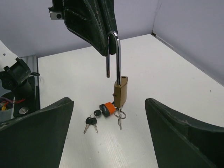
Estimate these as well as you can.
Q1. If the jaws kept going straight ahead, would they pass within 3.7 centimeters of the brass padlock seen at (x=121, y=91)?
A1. yes

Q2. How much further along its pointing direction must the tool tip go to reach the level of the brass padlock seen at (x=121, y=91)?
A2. ~0.5 centimeters

